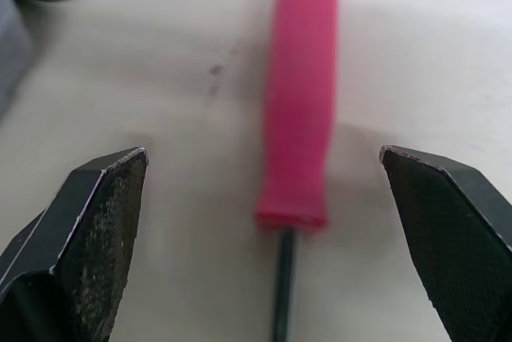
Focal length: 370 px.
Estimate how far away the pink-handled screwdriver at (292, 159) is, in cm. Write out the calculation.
Real span ≈ 1.5 cm
Endpoints: (266, 157), (325, 162)
Span in pixels = √((325 − 266)² + (162 − 157)²) = 59 px
Distance = focal length × real span / span in pixels = 370 × 1.5 / 59 = 9.4 cm
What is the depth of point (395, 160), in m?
0.092
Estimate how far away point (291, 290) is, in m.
0.089
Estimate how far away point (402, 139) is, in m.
0.110
